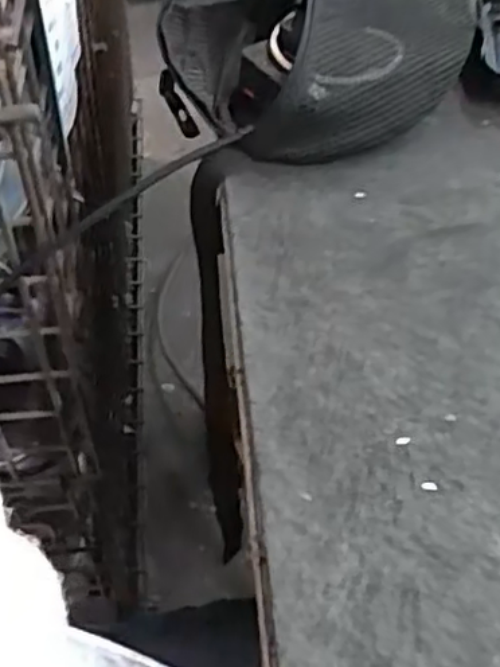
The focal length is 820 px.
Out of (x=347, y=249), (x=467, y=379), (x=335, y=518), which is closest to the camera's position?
(x=335, y=518)

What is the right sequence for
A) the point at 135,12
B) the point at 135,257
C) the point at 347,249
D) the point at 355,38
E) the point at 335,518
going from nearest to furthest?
1. the point at 335,518
2. the point at 347,249
3. the point at 355,38
4. the point at 135,257
5. the point at 135,12

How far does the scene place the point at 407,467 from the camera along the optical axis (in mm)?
366

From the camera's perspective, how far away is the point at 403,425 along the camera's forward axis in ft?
1.240

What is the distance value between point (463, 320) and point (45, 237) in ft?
0.775

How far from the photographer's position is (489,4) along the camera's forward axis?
0.551 meters

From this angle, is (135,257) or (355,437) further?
(135,257)

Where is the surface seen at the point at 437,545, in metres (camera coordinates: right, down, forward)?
(0.076, 0.086, 0.346)

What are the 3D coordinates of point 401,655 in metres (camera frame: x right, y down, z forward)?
(0.057, 0.121, 0.321)

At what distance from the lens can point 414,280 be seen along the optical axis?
1.414 ft

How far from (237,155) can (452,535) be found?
24.0 cm

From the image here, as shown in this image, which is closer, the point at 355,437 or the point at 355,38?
the point at 355,437

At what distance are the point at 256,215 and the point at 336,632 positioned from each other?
218 millimetres

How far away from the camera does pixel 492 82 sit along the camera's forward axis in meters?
0.512

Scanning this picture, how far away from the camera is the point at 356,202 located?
46.4cm

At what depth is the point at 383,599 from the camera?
0.332 meters

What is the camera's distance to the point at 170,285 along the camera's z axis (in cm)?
140.1

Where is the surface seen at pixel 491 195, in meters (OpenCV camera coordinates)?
(0.137, -0.078, 0.469)

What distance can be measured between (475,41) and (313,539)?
1.093 feet

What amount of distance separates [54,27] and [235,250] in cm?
21.7

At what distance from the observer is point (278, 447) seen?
368mm

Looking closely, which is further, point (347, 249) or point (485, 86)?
point (485, 86)

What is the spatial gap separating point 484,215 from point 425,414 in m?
0.137
